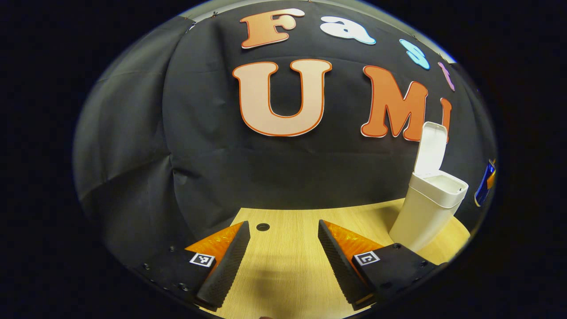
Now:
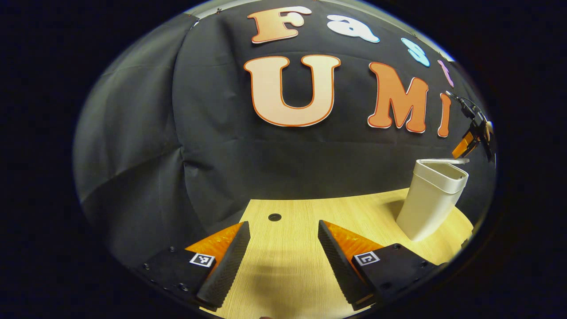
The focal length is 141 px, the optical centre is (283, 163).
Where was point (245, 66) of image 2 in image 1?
[234, 73]
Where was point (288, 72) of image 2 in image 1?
[277, 79]
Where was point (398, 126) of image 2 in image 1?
[395, 134]
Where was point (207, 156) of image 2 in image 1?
[195, 164]
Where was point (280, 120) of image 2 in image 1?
[268, 129]
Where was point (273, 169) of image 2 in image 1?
[262, 179]
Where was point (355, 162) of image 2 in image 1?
[347, 173]
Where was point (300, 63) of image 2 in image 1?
[289, 69]
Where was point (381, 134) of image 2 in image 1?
[376, 144]
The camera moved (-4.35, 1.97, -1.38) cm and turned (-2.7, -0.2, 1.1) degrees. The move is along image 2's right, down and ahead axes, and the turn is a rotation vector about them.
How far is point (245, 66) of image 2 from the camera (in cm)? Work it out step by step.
Match in image 1: (234, 73)
Lens distortion: too large to triangulate
Depth by eye ≈ 40.4 cm
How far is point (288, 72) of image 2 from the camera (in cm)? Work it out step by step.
Match in image 1: (277, 79)
Lens distortion: too large to triangulate
Depth by eye ≈ 40.8 cm
